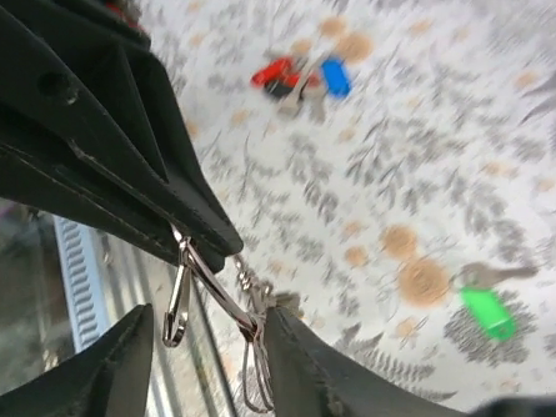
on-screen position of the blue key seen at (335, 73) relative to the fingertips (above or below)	above
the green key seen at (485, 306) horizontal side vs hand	right
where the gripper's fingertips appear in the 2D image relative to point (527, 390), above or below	above
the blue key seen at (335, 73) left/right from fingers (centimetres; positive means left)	-12.3
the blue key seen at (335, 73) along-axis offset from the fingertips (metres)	0.374
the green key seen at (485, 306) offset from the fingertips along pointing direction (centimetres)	12.8
